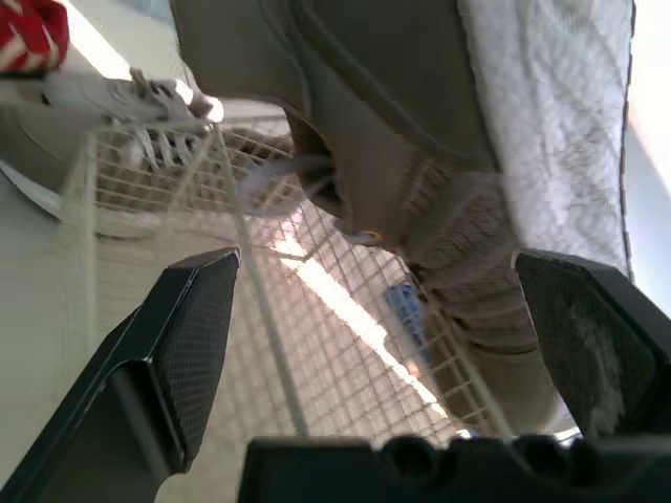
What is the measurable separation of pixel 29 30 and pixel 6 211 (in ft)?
0.623

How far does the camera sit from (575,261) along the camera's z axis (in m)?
0.084

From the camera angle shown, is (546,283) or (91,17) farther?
(91,17)

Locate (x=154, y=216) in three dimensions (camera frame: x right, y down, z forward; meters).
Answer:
(-0.151, -0.030, 0.334)

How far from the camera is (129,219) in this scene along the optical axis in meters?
0.326

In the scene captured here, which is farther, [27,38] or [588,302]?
[27,38]

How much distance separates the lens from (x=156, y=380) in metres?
0.061

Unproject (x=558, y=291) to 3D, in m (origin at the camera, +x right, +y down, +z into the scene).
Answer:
(0.046, 0.008, 0.084)

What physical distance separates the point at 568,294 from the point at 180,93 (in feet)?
1.467

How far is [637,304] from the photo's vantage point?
6.8 centimetres

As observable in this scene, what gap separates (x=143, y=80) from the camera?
398 mm

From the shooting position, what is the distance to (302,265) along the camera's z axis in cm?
45.2

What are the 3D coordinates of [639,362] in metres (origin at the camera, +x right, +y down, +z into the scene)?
(0.047, 0.017, 0.062)

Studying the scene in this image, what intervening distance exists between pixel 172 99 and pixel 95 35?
0.550 ft

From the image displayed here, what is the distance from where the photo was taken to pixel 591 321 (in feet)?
0.239

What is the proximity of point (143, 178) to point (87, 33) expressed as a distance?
0.295 m

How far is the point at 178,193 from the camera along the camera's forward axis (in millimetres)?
324

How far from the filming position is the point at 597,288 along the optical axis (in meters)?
0.074

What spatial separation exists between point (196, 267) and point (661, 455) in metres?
0.077

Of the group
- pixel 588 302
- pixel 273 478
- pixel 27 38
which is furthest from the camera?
pixel 27 38

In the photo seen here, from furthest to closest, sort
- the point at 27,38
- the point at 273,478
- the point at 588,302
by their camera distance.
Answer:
the point at 27,38 > the point at 588,302 > the point at 273,478

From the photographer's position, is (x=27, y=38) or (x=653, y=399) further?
(x=27, y=38)

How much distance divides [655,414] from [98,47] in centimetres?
58.0
